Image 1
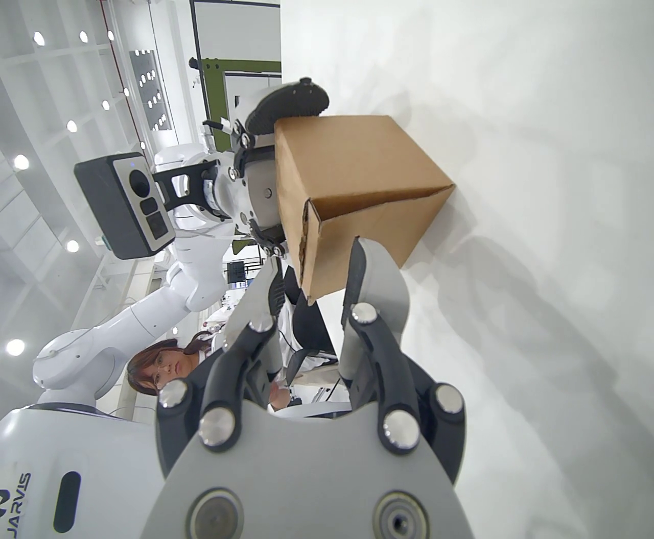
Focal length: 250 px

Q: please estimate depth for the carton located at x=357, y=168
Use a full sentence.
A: In this image, the depth of the carton located at x=357, y=168 is roughly 0.128 m.
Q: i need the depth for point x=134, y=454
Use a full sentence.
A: The image puts point x=134, y=454 at a depth of 0.337 m.
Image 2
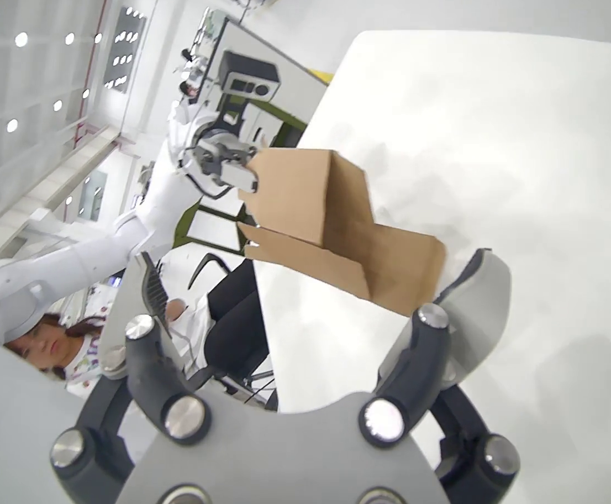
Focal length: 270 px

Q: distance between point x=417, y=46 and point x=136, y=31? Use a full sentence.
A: As the crow flies, point x=417, y=46 to point x=136, y=31 is 7.706 m.
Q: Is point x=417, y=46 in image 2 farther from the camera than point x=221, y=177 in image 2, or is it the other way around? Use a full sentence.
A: Comparing point x=417, y=46 in image 2 with point x=221, y=177 in image 2, the object at greater depth is point x=417, y=46 in image 2.
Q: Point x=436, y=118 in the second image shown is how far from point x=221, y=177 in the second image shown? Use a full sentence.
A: The distance from point x=221, y=177 in the second image shown to point x=436, y=118 in the second image shown is 0.278 m.
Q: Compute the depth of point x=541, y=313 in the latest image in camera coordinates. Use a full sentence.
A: The distance between the lens and point x=541, y=313 in the latest image is 0.198 m.
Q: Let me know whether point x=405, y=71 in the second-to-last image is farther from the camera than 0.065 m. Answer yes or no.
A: yes
